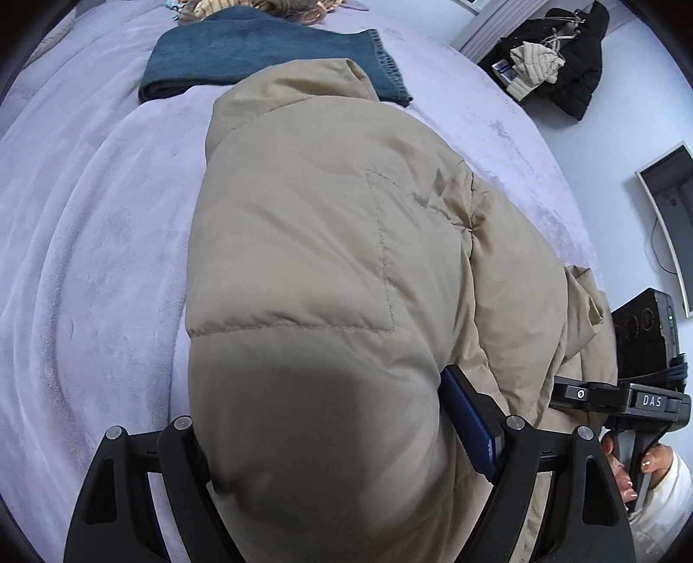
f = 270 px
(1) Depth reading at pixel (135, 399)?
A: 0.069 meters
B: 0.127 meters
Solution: B
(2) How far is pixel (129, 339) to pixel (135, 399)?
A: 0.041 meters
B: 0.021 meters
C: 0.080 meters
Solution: A
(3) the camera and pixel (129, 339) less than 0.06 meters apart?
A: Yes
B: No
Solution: B
